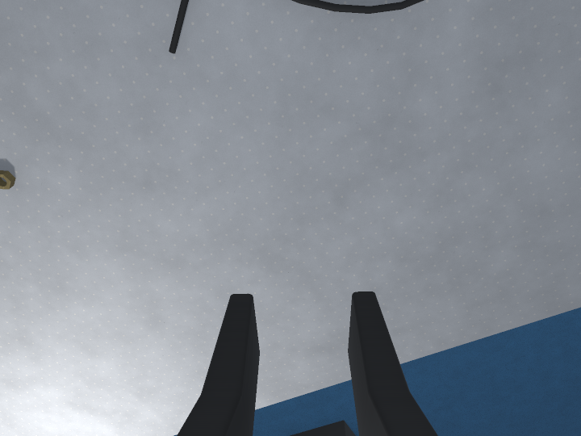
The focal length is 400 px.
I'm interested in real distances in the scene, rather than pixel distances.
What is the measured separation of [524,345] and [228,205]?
61.42 inches

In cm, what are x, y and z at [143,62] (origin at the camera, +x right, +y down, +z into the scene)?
(-12.4, -13.0, 33.4)

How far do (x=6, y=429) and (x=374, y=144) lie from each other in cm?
69.7

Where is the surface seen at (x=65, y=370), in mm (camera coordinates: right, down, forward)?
(-306, 207, 543)

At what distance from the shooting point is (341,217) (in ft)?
1.35

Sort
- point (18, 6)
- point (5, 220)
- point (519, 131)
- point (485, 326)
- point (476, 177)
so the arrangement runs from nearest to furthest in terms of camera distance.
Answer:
point (18, 6) → point (519, 131) → point (476, 177) → point (5, 220) → point (485, 326)

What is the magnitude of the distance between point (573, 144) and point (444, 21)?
0.17 meters

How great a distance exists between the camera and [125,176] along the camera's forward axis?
0.39 meters

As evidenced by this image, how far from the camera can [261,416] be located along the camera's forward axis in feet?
5.82

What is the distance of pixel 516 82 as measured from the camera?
341 millimetres

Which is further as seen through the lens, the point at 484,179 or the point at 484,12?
the point at 484,179

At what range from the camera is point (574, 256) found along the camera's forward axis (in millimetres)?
438

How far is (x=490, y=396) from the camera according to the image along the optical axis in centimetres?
169.0

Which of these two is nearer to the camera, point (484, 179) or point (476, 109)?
point (476, 109)

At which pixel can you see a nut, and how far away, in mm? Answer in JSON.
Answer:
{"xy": [7, 178], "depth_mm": 382}

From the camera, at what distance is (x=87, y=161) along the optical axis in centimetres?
38.2

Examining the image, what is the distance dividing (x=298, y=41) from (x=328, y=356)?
0.39 metres

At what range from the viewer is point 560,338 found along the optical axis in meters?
1.50
